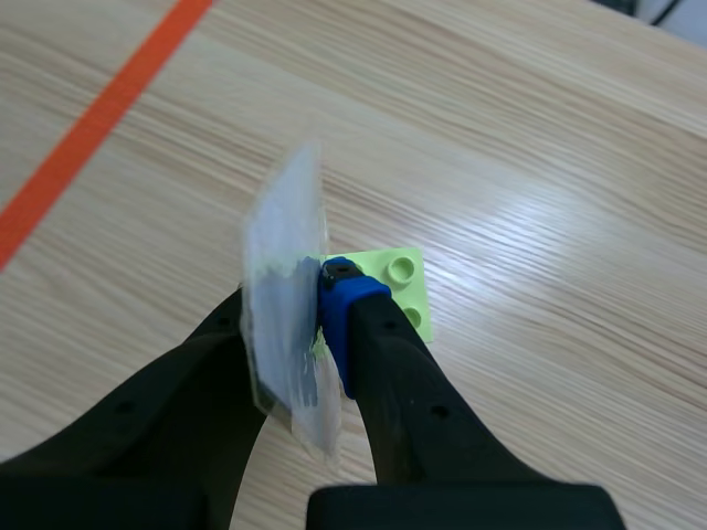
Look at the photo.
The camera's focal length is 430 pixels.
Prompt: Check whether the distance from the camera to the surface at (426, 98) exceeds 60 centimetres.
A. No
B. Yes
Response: A

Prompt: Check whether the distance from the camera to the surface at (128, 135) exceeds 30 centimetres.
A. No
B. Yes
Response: A

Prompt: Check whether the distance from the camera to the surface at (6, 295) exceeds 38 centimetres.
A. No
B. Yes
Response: A

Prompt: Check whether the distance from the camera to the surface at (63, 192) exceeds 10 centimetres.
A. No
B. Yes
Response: B

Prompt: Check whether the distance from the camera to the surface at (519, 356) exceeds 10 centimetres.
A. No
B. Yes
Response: B

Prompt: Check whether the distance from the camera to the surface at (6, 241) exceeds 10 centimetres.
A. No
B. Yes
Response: B

